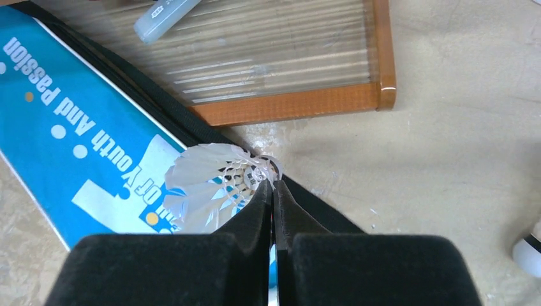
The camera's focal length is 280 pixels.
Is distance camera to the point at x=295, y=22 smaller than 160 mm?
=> No.
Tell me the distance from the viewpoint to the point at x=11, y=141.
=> About 25.0 cm.
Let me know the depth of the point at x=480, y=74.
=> About 21.9 cm.
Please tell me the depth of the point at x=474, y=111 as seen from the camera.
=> About 22.0 cm.
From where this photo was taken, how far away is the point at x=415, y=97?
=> About 22.8 cm.
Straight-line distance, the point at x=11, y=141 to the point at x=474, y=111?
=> About 40.3 cm.
